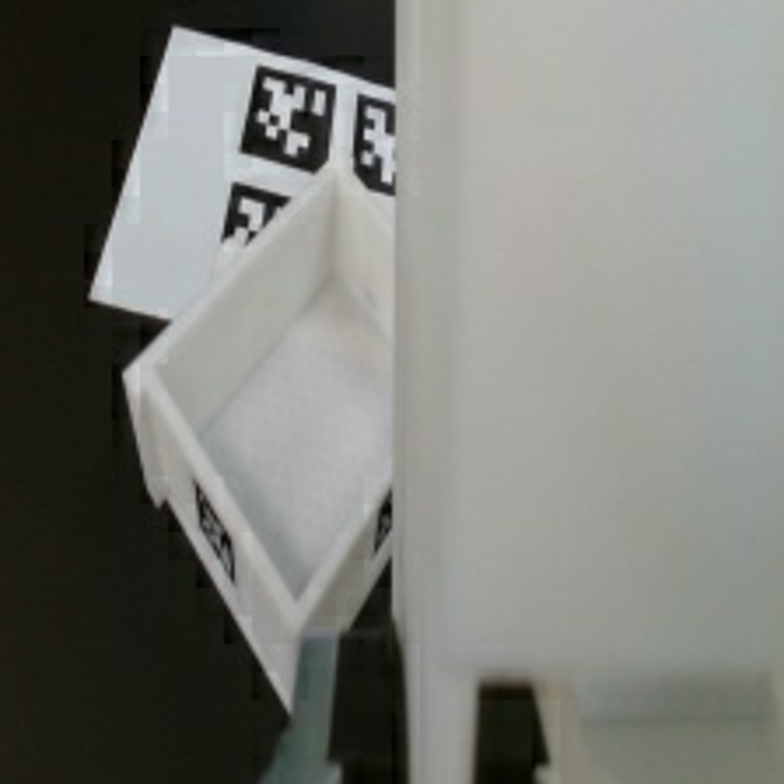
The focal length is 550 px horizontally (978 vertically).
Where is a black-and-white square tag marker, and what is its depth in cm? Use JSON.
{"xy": [288, 117], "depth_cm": 32.3}
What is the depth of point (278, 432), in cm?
24.2
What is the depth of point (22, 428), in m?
0.228
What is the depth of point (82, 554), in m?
0.214
